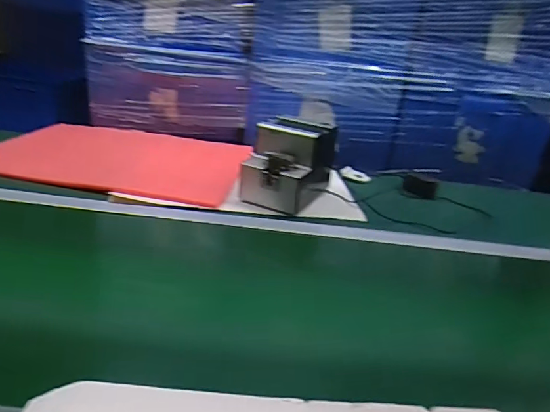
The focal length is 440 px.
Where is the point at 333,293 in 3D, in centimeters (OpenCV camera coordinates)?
(18.4, 27.7, 139.8)

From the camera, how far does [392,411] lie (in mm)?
424

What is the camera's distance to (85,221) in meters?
1.132

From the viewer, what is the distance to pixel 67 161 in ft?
3.439

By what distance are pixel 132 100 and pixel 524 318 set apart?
45.84 inches

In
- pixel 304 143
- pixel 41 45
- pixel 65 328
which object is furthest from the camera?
pixel 41 45

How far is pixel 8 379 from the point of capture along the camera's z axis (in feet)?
3.112

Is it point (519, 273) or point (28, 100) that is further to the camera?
point (28, 100)

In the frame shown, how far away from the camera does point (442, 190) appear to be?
1.082 meters

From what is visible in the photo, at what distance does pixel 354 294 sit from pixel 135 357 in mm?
668

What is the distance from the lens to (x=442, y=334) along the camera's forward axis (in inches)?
51.33

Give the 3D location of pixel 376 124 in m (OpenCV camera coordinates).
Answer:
(0.273, -0.219, 1.192)

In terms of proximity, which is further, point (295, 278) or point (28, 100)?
point (28, 100)

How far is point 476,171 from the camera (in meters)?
1.245

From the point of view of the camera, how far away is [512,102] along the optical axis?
1166 millimetres

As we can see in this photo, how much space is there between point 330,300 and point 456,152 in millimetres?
581

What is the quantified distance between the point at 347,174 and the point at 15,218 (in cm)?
78.8

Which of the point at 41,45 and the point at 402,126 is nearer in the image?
the point at 402,126

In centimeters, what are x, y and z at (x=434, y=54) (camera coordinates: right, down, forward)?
(40.9, -38.9, 113.1)

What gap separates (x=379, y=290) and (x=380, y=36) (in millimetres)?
742

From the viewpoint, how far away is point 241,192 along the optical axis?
86.4 centimetres

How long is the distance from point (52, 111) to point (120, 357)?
177.8cm

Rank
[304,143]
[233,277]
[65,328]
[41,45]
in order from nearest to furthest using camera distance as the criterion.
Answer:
[304,143] → [65,328] → [233,277] → [41,45]
